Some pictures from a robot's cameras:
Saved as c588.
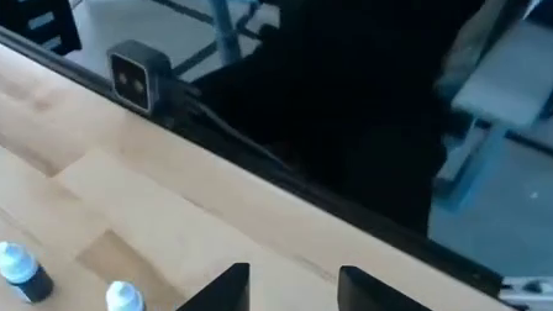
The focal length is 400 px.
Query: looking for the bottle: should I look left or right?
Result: left
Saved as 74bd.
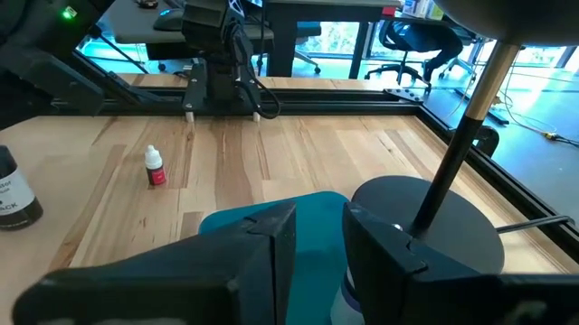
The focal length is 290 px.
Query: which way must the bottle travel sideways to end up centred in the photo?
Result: right
